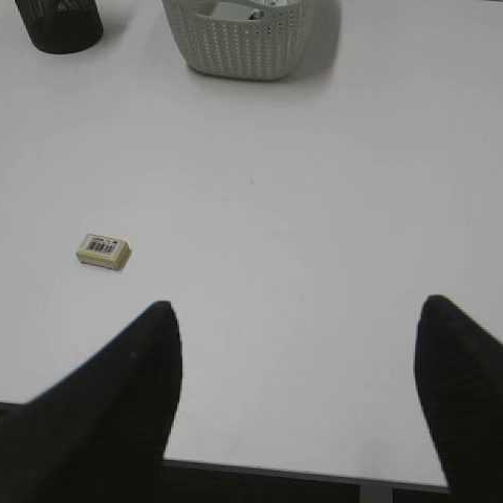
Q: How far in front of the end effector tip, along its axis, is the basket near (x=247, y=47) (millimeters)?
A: Close to 429 millimeters.
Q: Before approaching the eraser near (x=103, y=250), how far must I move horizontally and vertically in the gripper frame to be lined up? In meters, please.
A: It's 0.146 meters to the left and 0.101 meters down.
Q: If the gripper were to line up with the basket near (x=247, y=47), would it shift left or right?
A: Going by the photo, left.
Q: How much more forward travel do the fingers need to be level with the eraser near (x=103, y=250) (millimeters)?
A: Still 253 millimeters.
